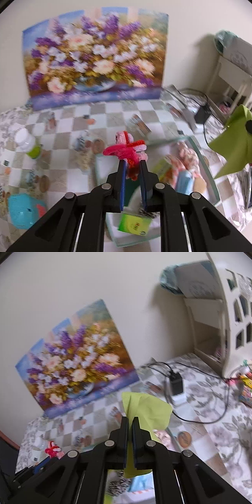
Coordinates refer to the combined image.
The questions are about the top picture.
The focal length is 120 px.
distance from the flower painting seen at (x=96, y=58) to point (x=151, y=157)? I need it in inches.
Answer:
Approx. 15.3 inches.
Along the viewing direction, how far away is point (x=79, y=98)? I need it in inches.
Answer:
Approx. 18.1 inches.
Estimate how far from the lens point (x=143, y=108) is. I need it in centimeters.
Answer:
Approx. 46.5 centimeters.
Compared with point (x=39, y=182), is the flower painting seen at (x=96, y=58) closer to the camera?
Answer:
No.
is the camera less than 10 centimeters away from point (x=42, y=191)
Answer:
No.
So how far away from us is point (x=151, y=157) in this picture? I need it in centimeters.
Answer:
Approx. 32.3 centimeters.
